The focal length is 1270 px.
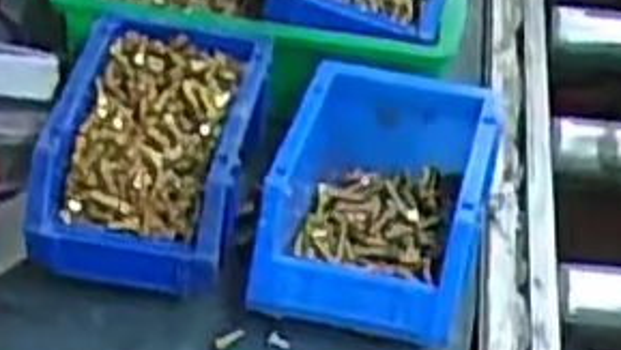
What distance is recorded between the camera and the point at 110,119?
688 millimetres

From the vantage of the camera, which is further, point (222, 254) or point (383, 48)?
point (383, 48)

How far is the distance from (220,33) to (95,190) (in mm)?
134

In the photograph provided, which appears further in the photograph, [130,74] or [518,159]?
[518,159]

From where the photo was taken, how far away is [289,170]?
0.662 metres

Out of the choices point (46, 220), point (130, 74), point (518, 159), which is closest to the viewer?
point (46, 220)

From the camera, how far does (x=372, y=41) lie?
74.9cm

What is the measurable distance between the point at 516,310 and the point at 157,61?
24.7 centimetres

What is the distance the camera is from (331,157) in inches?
29.16

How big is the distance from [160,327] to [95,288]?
0.039 metres

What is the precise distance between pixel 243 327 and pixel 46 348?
0.098 metres

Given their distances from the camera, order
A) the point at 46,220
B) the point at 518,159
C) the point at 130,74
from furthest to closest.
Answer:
the point at 518,159
the point at 130,74
the point at 46,220

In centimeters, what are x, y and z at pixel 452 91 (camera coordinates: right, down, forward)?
(7.9, -4.7, 71.2)

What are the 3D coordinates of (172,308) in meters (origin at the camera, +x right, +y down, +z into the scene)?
(-0.071, 0.069, 0.660)

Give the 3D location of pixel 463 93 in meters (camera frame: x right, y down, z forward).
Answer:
(0.086, -0.046, 0.716)

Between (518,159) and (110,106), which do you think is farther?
(518,159)

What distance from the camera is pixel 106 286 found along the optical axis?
26.07 inches

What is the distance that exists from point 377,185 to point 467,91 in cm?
7.5

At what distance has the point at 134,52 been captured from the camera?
72.2 cm

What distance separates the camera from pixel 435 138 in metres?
0.734

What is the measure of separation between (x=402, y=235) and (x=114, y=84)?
0.178 m

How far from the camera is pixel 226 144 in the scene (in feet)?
2.154

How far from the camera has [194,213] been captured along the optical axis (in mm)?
655
